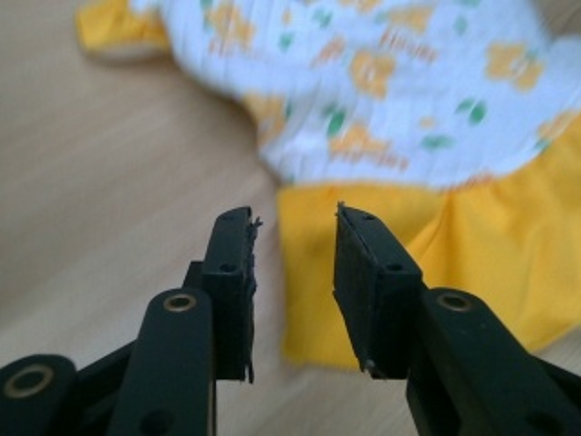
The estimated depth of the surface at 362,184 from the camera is 17.0 cm.
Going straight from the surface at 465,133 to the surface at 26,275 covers 20.1 cm.
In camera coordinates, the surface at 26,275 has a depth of 14.7 cm.
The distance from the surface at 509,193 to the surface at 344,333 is 10.2 cm.
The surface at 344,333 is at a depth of 13.8 cm.
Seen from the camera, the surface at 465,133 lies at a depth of 19.0 cm.
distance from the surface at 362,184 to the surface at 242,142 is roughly 6.2 cm
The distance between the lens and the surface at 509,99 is 20.2 cm.
